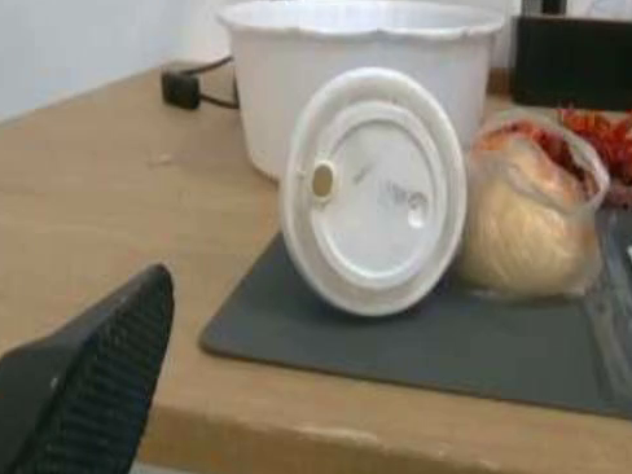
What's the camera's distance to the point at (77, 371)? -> About 3.4in
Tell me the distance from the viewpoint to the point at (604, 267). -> About 13.3in
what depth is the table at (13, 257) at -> About 15.1in
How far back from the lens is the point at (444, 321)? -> About 11.9in
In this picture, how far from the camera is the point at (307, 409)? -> About 10.1in
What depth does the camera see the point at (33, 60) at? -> About 39.3in
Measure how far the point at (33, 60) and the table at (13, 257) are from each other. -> About 27.5in
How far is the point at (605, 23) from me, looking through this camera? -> About 25.9in
